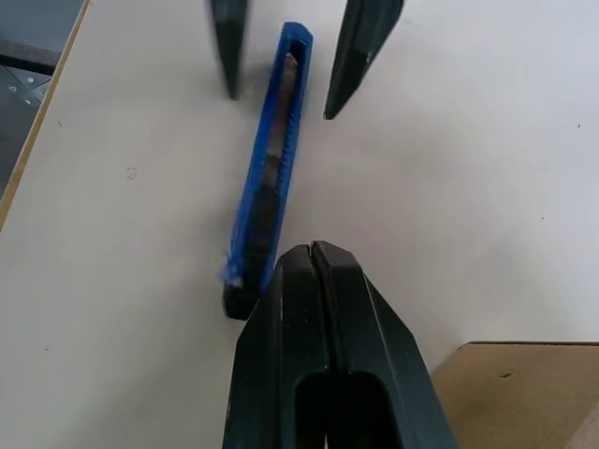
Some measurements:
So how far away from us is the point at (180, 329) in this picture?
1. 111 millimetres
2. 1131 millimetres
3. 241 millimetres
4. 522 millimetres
1

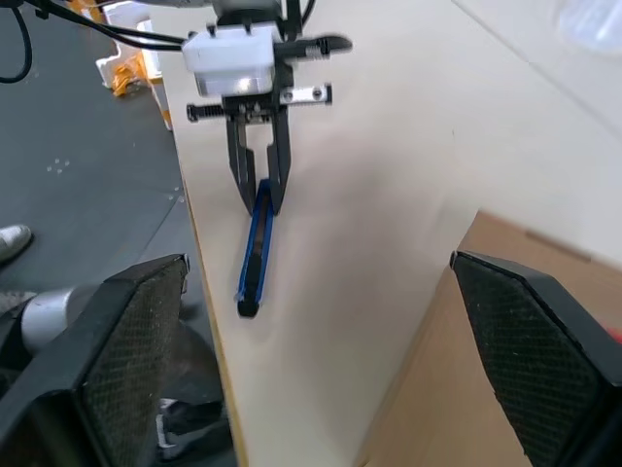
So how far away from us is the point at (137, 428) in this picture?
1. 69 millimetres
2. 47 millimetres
1

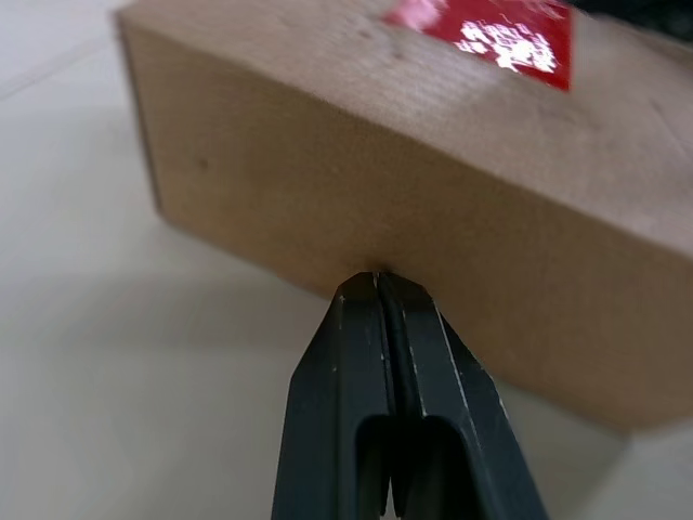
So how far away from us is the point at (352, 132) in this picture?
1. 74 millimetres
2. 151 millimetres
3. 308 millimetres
1

